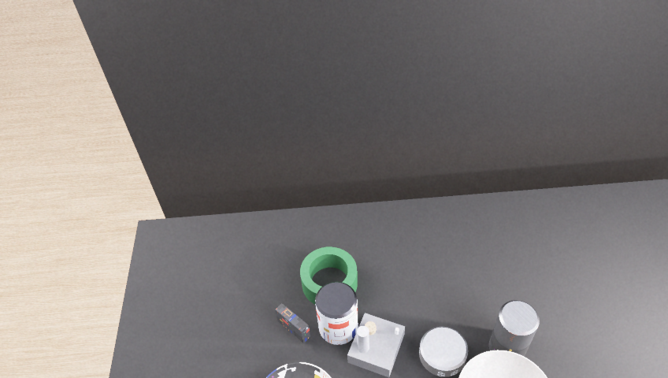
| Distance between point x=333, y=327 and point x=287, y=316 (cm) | 9.7 |
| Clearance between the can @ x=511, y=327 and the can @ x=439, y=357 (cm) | 4.4 |
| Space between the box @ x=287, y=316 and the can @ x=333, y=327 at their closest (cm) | 1.9 |
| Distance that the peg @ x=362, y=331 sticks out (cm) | 6.4 |
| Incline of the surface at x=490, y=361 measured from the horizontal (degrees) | 74 |
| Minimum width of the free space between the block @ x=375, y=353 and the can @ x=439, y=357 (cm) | 3.5 |
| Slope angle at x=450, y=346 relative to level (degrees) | 0 |
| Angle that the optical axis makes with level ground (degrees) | 50 |
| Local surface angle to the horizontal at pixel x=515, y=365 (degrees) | 74 |
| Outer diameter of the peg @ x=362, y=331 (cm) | 2.1 |
